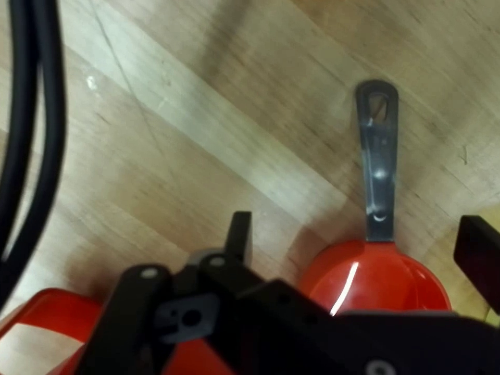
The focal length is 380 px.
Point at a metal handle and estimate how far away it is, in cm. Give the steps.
Pixel: (377, 132)
Edge pixels: (377, 80), (377, 241)
Size in the image = 241 − 80 = 161 px
True size ≈ 7.7 cm
Distance from the camera = focal length × true size / size in the image = 380 × 7.7 / 161 = 18.2 cm
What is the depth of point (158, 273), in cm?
10.7
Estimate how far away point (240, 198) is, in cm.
19.9
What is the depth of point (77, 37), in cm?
17.0
